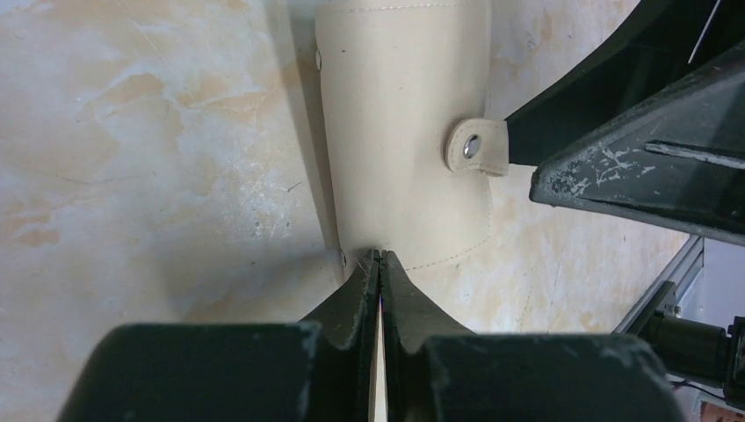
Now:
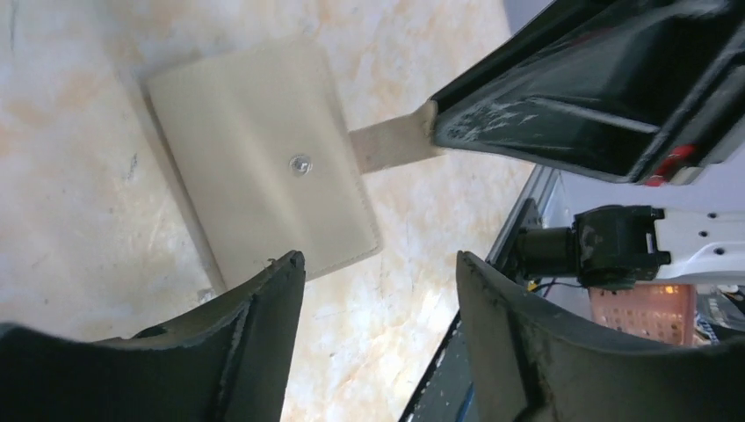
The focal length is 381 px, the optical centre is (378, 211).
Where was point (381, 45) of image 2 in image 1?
hidden
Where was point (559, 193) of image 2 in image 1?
[698, 287]
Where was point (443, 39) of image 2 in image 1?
hidden
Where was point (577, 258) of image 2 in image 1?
[730, 366]
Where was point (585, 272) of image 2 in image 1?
[736, 384]
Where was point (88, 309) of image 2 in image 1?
[311, 244]
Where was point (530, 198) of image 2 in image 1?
[669, 281]
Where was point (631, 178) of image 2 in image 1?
moved
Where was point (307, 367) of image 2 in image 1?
hidden
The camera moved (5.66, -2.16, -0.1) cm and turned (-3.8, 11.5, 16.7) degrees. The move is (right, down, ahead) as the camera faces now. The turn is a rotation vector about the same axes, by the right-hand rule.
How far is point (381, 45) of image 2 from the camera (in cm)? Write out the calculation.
Same point in image 1: hidden, so can't triangulate
Estimated depth: about 30.4 cm
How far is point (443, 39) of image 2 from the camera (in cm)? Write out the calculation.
Same point in image 1: hidden, so can't triangulate
Estimated depth: about 39.4 cm
